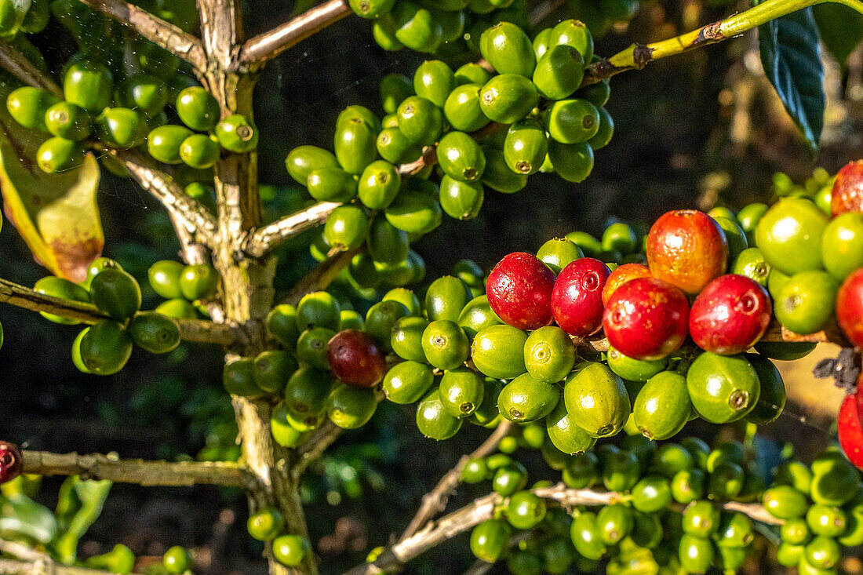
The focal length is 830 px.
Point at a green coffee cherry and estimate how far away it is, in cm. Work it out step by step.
Pixel: (508, 97)
Edge pixels: (480, 103), (537, 92)
Size in pixels = √((537 - 480)² + (103 - 92)²) = 58 px
Actual size ≈ 1.3 cm
Distance from the camera = focal length · actual size / size in pixels = 830 · 1.3 / 58 = 18.6 cm
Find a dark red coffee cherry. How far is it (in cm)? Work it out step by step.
Pixel: (646, 318)
Edge pixels: (605, 332), (689, 305)
Size in pixels = √((689 - 605)² + (332 - 305)²) = 88 px
Actual size ≈ 1.4 cm
Distance from the camera = focal length · actual size / size in pixels = 830 · 1.4 / 88 = 13.2 cm
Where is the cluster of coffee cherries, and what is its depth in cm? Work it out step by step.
Pixel: (456, 139)
Edge pixels: (319, 238), (591, 59)
Size in pixels = √((591 - 319)² + (238 - 59)²) = 326 px
Actual size ≈ 7.7 cm
Distance from the camera = focal length · actual size / size in pixels = 830 · 7.7 / 326 = 19.6 cm
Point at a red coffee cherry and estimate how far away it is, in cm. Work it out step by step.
Pixel: (730, 315)
Edge pixels: (697, 343), (762, 288)
Size in pixels = √((762 - 697)² + (343 - 288)²) = 85 px
Actual size ≈ 1.4 cm
Distance from the camera = focal length · actual size / size in pixels = 830 · 1.4 / 85 = 13.7 cm
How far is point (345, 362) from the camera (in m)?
0.19
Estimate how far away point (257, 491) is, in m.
0.23
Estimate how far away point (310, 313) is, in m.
0.21
